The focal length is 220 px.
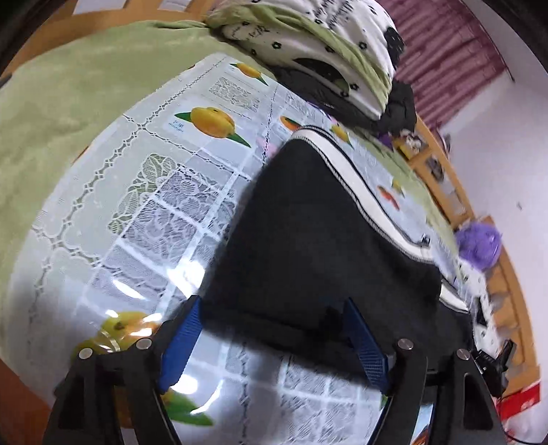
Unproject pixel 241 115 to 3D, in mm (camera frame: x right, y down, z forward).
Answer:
(-40, -137, 257)

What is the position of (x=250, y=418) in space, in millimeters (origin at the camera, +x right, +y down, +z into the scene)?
(-13, 105, 84)

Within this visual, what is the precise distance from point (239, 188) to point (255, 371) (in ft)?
0.44

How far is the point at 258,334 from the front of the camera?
0.365ft

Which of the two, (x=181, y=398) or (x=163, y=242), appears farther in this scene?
(x=163, y=242)

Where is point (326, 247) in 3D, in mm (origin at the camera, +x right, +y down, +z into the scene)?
(42, 19, 170)

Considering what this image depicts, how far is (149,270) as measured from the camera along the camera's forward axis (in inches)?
3.94

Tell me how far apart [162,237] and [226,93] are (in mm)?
248

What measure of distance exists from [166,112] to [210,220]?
0.421 feet

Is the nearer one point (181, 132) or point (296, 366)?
point (296, 366)

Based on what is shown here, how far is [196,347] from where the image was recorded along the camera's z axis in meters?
0.09

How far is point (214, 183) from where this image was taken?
0.16 meters

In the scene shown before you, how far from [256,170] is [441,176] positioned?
252.4cm

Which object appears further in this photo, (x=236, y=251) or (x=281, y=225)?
(x=281, y=225)

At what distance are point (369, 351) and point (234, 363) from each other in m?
0.07

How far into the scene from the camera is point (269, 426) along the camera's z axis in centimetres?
8.6

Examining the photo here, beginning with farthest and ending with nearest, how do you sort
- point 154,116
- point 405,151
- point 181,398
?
point 405,151 → point 154,116 → point 181,398

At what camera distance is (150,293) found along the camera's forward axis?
0.310 ft

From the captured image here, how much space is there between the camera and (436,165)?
1837 mm

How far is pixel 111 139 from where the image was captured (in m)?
0.12

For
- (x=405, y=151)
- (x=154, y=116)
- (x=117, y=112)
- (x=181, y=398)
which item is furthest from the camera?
(x=405, y=151)

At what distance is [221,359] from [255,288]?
45 mm

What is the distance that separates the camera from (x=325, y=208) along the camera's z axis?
19.4 cm
